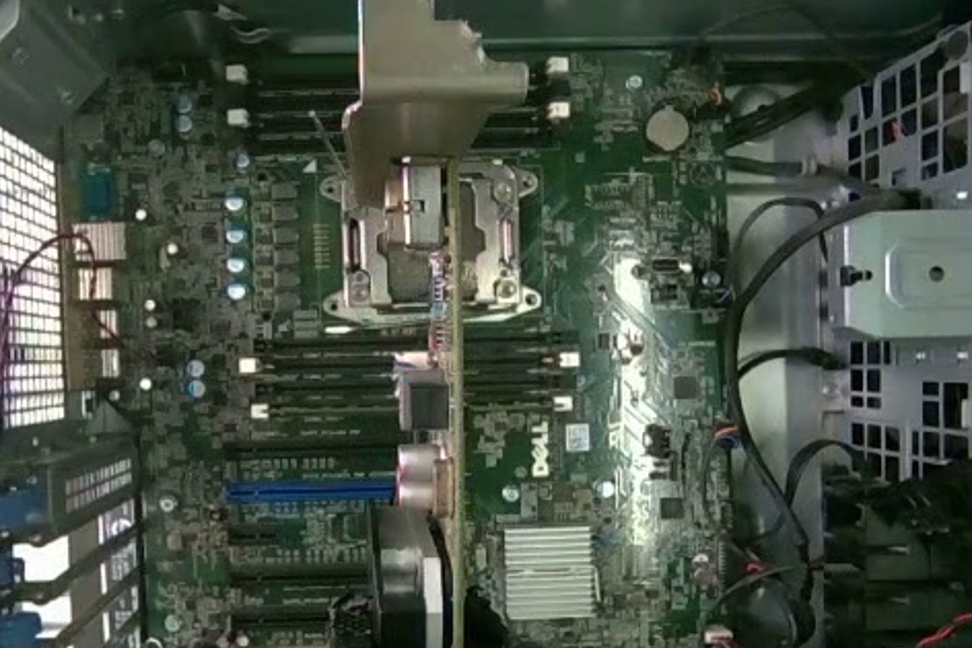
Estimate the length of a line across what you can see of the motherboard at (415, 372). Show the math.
Actual size ~ 29.3 cm
Opposite edges: (103, 385), (718, 360)
Size in pixels = sqrt((718 - 103)**2 + (385 - 360)**2) = 616 px
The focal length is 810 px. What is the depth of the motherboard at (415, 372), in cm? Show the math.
Distance = focal length * actual size / size in pixels = 810 * 29.3 / 616 = 38.5 cm
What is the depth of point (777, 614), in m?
0.385
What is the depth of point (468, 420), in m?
0.389
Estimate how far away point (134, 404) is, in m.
0.388
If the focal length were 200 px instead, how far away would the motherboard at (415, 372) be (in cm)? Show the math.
Distance = focal length * actual size / size in pixels = 200 * 29.3 / 616 = 9.5 cm
